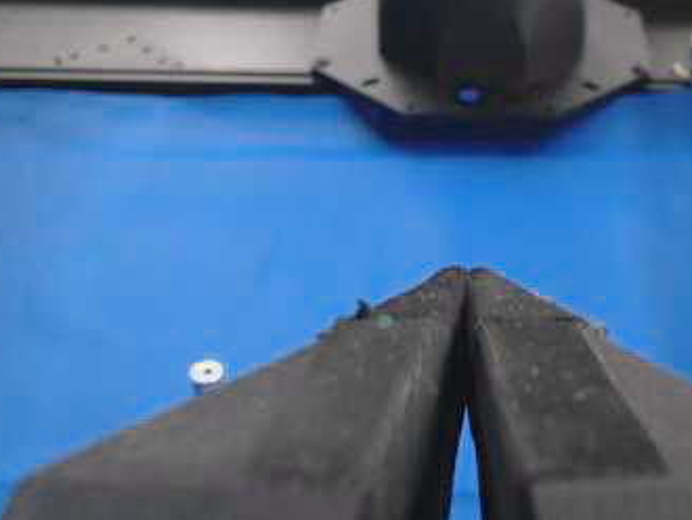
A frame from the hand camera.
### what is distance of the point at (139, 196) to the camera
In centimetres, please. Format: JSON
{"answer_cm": 67.7}

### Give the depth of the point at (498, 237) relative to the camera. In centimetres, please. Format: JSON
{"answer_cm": 63.6}

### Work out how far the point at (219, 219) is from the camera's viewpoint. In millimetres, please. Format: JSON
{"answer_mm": 655}

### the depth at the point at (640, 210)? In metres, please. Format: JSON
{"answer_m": 0.654}

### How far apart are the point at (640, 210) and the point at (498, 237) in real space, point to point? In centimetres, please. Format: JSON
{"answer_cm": 7.7}

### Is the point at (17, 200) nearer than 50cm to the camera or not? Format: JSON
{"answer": false}

